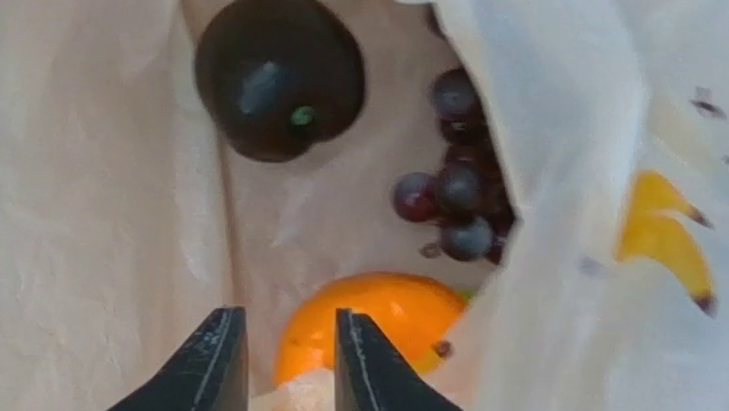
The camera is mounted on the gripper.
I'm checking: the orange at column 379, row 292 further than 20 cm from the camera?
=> yes
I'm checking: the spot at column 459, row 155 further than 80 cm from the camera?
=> no
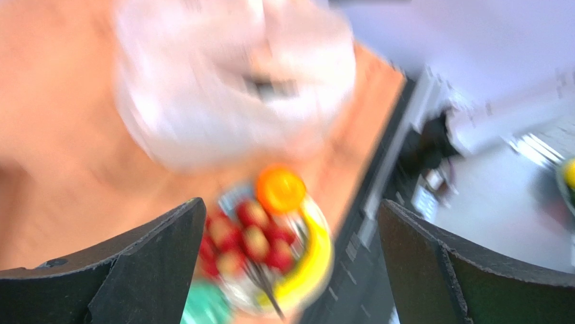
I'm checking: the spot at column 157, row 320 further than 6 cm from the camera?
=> yes
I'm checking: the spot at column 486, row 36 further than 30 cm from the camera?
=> yes
